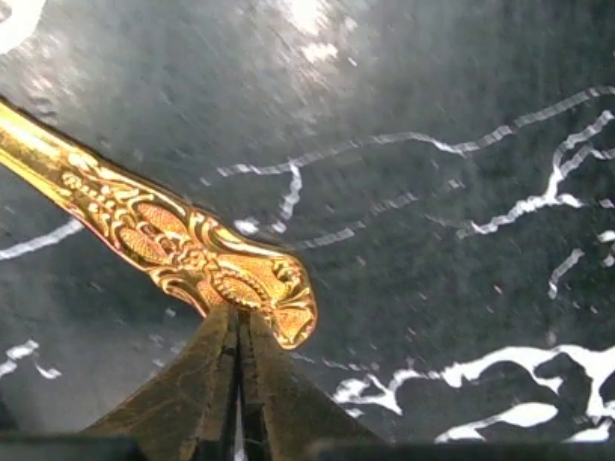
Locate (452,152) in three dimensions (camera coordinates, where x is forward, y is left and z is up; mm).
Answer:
(155, -33, 18)

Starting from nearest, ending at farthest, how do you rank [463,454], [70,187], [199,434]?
[463,454]
[199,434]
[70,187]

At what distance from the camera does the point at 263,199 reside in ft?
0.485

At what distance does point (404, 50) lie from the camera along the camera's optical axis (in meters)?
0.146

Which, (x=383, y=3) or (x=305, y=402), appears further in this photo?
(x=383, y=3)

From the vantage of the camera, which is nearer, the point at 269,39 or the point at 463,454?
the point at 463,454

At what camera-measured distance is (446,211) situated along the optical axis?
0.523ft

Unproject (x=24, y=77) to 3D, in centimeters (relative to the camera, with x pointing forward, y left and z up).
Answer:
(12.9, 5.8, 3.1)

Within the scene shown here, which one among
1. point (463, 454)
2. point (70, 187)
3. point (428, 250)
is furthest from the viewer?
point (428, 250)

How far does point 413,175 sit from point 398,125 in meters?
0.012

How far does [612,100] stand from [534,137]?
2.1 centimetres

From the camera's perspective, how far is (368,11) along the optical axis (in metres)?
0.141

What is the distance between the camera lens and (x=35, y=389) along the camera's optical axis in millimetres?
148

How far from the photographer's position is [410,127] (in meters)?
0.151

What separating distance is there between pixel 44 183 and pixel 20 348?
4.0 cm

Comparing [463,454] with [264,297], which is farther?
[264,297]

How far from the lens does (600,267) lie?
0.571 ft

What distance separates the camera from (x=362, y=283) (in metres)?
0.160

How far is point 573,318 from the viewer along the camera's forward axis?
17.7 centimetres

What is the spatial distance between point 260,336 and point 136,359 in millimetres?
45

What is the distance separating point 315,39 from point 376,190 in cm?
3.7

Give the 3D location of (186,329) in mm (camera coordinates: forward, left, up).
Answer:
(153, 29, -24)
